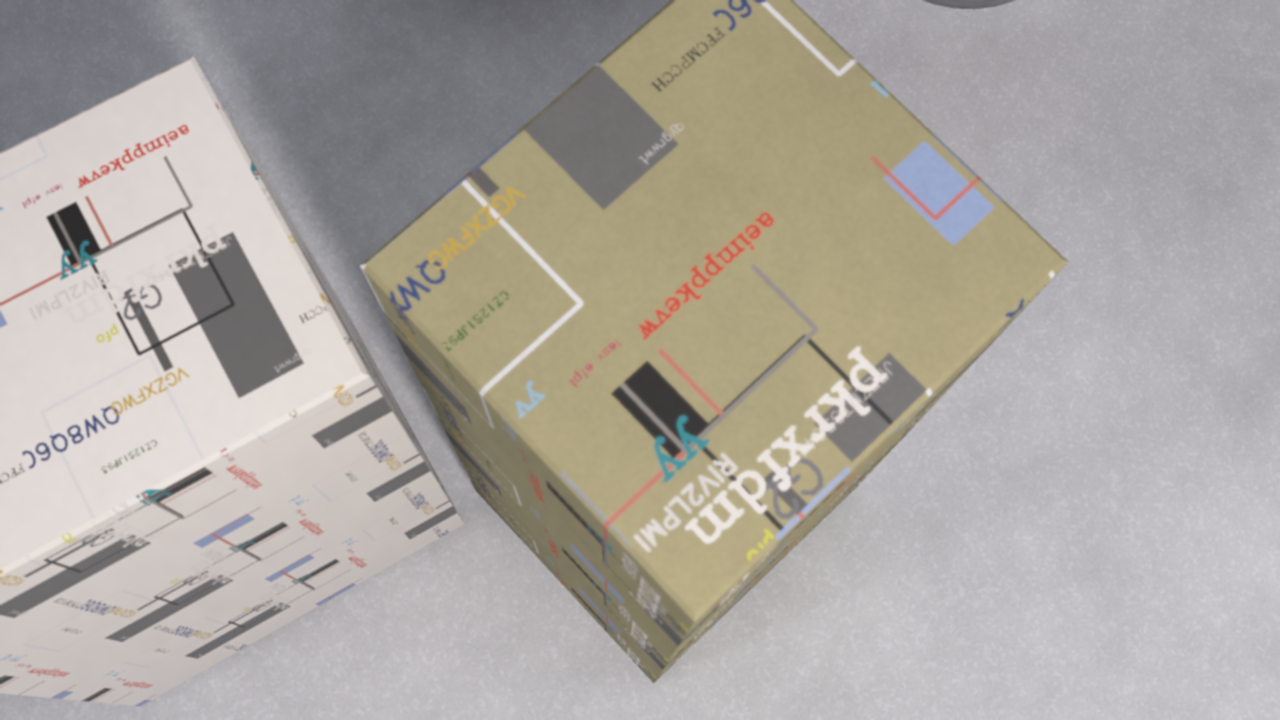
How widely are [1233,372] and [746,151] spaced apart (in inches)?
9.72

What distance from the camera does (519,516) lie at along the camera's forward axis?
1.097ft

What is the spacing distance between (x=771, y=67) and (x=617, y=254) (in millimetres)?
37

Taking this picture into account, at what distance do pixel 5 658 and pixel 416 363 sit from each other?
0.317ft

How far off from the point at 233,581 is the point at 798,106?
0.168 meters

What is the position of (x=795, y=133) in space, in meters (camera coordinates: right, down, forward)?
(0.023, -0.033, 0.221)

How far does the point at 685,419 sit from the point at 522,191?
1.61 inches

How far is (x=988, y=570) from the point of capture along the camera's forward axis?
0.400 metres

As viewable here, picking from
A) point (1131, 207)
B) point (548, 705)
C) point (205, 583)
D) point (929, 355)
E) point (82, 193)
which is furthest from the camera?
point (1131, 207)

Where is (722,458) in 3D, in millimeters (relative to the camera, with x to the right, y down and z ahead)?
(11, 14, 208)

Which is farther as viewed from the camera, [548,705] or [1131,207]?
[1131,207]

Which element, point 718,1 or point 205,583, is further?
point 205,583

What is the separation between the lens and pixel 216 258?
0.804ft

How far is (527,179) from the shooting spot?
0.715 ft

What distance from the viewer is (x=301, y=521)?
0.993 ft

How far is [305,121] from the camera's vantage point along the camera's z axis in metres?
0.428

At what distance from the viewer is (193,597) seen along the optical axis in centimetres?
31.1

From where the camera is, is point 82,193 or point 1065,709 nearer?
point 82,193

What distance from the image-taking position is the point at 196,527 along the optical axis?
0.266 metres

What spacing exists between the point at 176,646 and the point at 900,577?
18.3cm

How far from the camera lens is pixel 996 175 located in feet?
1.404

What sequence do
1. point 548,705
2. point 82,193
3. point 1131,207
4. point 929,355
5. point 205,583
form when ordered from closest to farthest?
point 929,355 → point 82,193 → point 205,583 → point 548,705 → point 1131,207

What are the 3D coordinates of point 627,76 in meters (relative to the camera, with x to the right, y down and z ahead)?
(-0.002, -0.042, 0.222)
